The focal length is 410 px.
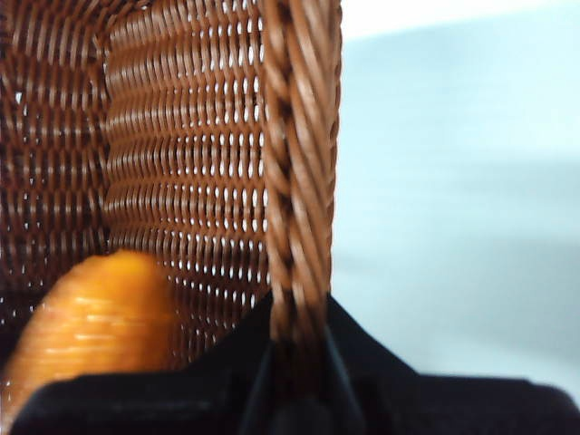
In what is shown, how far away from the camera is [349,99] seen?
13.26 inches

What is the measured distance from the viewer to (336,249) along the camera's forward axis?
30.3 cm

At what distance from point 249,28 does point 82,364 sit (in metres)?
0.14

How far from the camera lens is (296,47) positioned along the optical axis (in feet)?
0.28

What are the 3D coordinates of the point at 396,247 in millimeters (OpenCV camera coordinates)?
(69, 22, 284)

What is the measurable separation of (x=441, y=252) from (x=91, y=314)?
8.18 inches

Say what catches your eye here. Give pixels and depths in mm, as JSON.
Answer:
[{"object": "corn", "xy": [95, 316], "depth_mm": 151}]

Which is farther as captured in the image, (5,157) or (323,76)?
(5,157)

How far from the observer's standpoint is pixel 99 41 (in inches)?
8.85

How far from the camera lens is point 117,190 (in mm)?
223

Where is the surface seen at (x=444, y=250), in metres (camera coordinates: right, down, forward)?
(0.097, 0.023, 0.269)

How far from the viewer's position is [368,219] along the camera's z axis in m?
0.30

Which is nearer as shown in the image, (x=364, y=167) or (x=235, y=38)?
(x=235, y=38)

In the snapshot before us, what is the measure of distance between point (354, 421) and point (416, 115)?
10.59 inches

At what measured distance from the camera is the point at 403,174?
0.30 metres

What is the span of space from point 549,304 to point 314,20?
0.22m

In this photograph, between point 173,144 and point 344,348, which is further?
point 173,144

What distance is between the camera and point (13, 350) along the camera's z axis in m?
0.20
